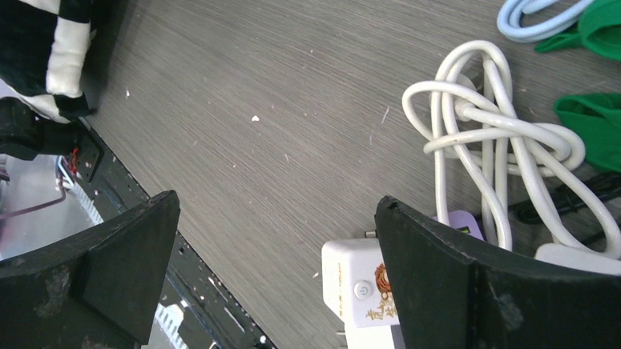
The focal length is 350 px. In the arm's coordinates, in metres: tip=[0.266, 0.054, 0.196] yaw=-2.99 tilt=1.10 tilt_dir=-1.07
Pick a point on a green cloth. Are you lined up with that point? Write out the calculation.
Green cloth: pixel (575, 108)
Spot straight below the gripper: (395, 202)
Gap right in the image ≈ 0.127 m
Gap up in the image ≈ 0.062 m
Image right, in the arm's axes = (cos(yaw), sin(yaw)) = (cos(-2.99), sin(-2.99)) = (-0.989, -0.151)
Image up, in the arm's axes = (-sin(yaw), cos(yaw)) = (0.151, -0.989)
Move = gap right × image right + gap up × image up = 0.127 × (-0.989, -0.151) + 0.062 × (0.151, -0.989) = (-0.116, -0.080) m
Goal = tip + move = (0.266, 0.054) + (-0.116, -0.080) = (0.150, -0.026) m
Distance to move = √((-0.116)² + (-0.080)²) = 0.141 m
Lined up (within 0.02 m)? 0.141 ≥ 0.02, so no
